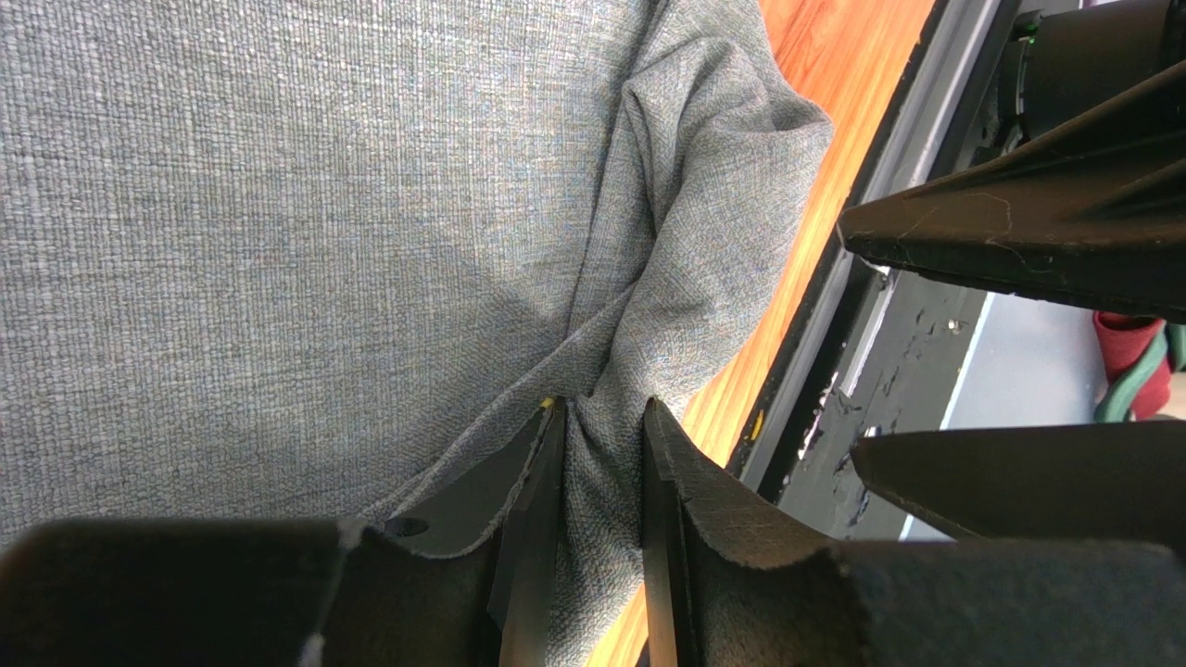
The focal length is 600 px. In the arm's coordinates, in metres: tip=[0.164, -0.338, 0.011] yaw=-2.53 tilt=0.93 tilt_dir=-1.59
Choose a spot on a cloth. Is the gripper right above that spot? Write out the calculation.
Cloth: pixel (389, 219)
Going straight down, the gripper lands at: (571, 405)
Error right in the picture ≈ -0.046 m
Error up in the picture ≈ 0.047 m
Picture right, in the arm's axes = (cos(yaw), sin(yaw)) = (cos(-2.53), sin(-2.53)) = (-0.819, -0.574)
Picture up, in the arm's axes = (-sin(yaw), cos(yaw)) = (0.574, -0.819)
Move = error right · picture right + error up · picture up = -0.046 · (-0.819, -0.574) + 0.047 · (0.574, -0.819) = (0.065, -0.012) m
New position = tip + move = (0.164, -0.338) + (0.065, -0.012) = (0.229, -0.350) m
Length of the move = √(0.065² + (-0.012)²) = 0.066 m
Lined up (within 0.02 m)? 0.066 ≥ 0.02, so no
